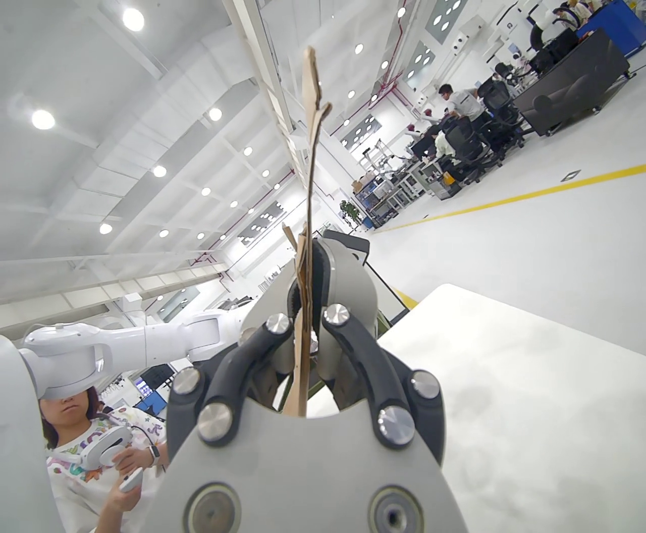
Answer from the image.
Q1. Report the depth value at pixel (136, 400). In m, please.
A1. 3.74 m

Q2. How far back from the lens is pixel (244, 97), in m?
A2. 4.09 m

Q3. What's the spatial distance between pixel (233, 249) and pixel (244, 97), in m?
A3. 4.01 m

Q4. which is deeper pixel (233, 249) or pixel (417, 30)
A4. pixel (233, 249)

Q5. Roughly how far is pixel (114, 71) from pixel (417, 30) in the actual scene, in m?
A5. 5.52 m

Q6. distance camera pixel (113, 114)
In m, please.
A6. 2.98 m

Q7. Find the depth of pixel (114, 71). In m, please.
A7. 2.56 m

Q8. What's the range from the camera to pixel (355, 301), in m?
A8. 0.09 m

